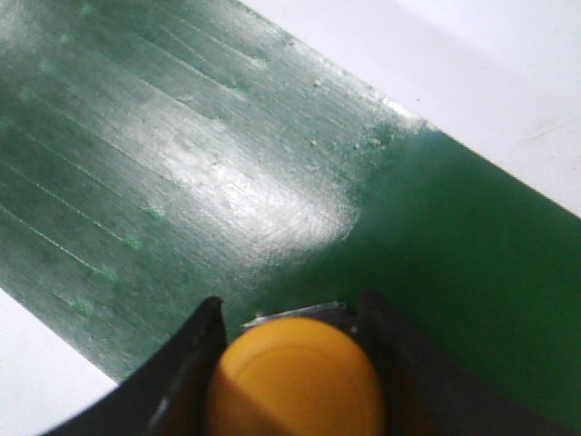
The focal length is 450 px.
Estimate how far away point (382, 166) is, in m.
0.17
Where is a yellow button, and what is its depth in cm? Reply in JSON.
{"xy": [293, 377], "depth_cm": 8.8}
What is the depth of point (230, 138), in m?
0.18
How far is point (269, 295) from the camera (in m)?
0.17
